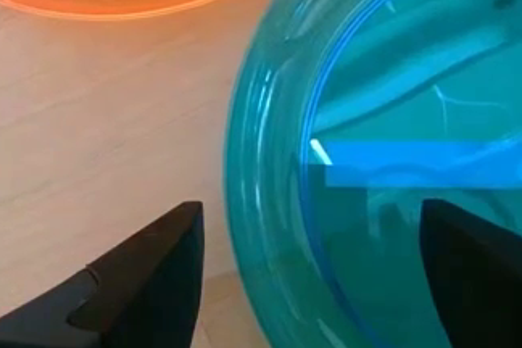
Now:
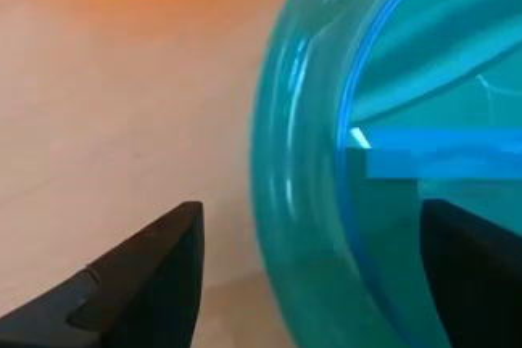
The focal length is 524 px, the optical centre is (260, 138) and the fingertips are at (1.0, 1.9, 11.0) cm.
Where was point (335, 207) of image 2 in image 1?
[300, 212]
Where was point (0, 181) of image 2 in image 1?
out of view
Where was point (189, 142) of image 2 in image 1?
[165, 154]
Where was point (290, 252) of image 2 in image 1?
[260, 253]
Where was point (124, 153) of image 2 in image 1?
[103, 166]
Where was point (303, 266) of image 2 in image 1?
[271, 267]
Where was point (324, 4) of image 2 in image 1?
[285, 42]
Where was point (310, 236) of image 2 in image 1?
[277, 239]
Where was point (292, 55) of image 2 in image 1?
[260, 83]
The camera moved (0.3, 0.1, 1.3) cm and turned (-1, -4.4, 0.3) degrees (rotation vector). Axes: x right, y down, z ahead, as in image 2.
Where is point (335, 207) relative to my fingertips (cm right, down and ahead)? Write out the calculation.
In image 1: (300, 212)
Lens distortion: small
Corrected for the turn = (300, 212) rotated by (1, 4.4, -0.3) degrees = (341, 203)
Shift in x = 341 - 335 = 6 px, too small to triangulate
Depth by eye ≈ 11.7 cm
Right of the camera = (x - centre x) · depth / focal length = (335 - 260) · 11.7 / 524 = 1.7 cm
Down from the camera = (y - centre y) · depth / focal length = (207 - 138) · 11.7 / 524 = 1.5 cm
From the fingertips = (right, down, depth) - fingertips = (1.7, 1.5, 11.7) - (1.0, 1.9, 11.0) = (0.7, -0.4, 0.7) cm
Between the fingers? maybe
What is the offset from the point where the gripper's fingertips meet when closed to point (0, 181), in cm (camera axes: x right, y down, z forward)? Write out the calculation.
In image 1: out of view, so can't triangulate
Depth by eye ≈ 12.8 cm
Right of the camera = (x - centre x) · depth / focal length = (0 - 260) · 12.8 / 524 = -6.4 cm
Down from the camera = (y - centre y) · depth / focal length = (181 - 138) · 12.8 / 524 = 1.1 cm
From the fingertips = (right, down, depth) - fingertips = (-6.4, 1.1, 12.8) - (1.0, 1.9, 11.0) = (-7.4, -0.8, 1.8) cm
Between the fingers? no
